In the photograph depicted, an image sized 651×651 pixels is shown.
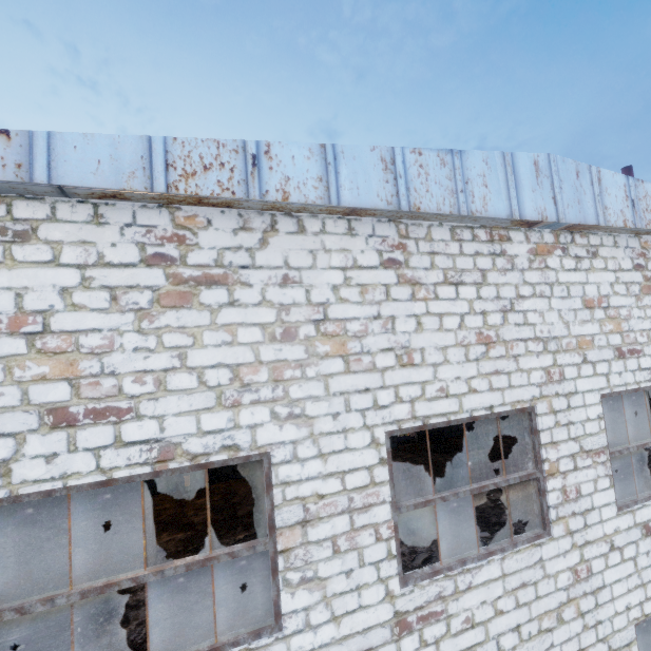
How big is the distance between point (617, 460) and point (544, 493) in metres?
8.72

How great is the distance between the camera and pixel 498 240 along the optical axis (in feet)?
19.1

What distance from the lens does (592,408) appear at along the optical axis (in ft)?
20.1

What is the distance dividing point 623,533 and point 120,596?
946 centimetres

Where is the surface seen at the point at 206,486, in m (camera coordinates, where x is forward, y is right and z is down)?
(11.98, -4.27, 5.77)

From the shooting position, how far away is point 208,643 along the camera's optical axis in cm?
383

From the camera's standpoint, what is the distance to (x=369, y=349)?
4789 millimetres

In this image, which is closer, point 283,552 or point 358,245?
point 283,552

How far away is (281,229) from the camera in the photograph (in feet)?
14.9

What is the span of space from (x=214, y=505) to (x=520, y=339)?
9.80 metres

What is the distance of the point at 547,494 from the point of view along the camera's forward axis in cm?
558

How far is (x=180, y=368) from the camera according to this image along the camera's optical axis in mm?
3949

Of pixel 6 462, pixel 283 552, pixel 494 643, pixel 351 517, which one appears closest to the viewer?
pixel 6 462

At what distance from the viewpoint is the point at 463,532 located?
25.0 ft

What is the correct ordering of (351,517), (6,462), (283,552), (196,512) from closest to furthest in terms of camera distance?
(6,462), (283,552), (351,517), (196,512)

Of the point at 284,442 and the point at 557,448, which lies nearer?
the point at 284,442

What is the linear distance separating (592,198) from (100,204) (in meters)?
7.98

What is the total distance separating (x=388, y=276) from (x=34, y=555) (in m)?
7.71

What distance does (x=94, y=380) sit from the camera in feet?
12.0

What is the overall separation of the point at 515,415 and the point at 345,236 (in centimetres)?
1682

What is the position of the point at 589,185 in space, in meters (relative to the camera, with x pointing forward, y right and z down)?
(6.34, 4.91, -2.61)

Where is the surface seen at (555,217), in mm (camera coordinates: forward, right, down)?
(5932, 4010, -1878)
